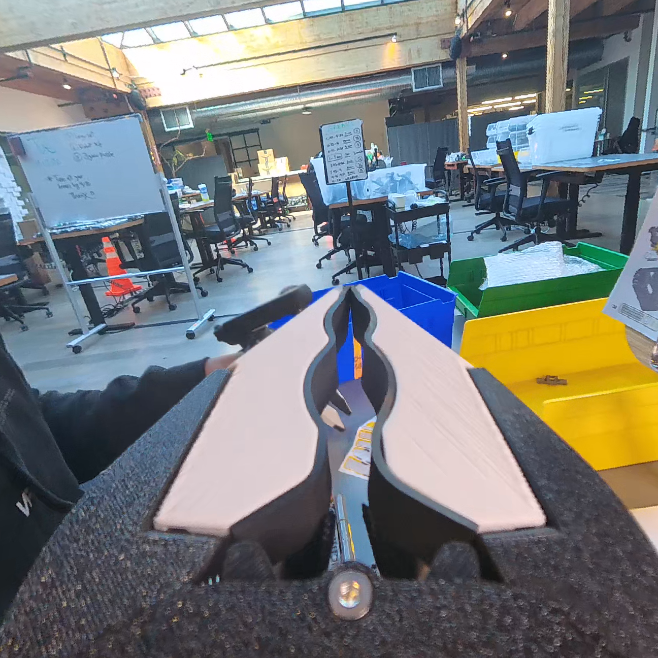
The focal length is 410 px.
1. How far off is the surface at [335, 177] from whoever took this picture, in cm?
238 cm.
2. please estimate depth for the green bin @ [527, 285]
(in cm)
65 cm.
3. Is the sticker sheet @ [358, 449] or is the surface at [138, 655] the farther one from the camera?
The sticker sheet @ [358, 449].
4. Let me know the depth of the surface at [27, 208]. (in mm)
5204 mm.
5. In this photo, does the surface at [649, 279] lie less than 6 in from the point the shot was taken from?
No.
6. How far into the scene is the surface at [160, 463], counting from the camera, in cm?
8 cm.
